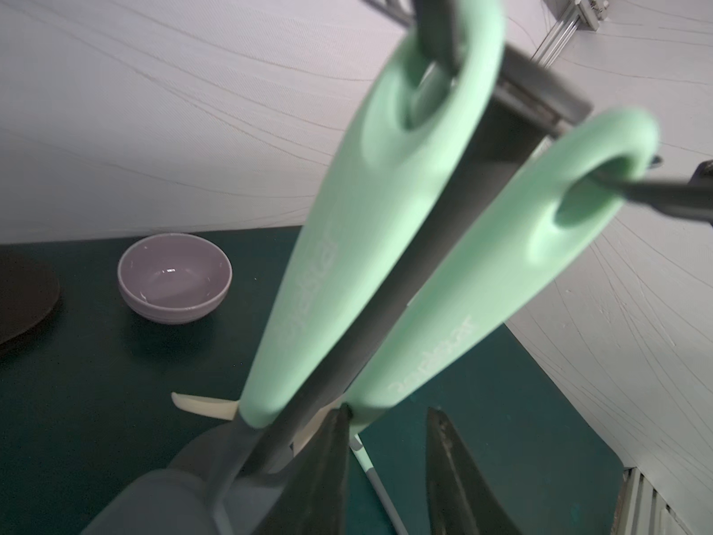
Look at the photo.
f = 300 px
gripper advance to level with the purple bowl at (173,268) - 0.281 metres
the purple bowl at (173,268) offset left or right - Left 0.281 metres
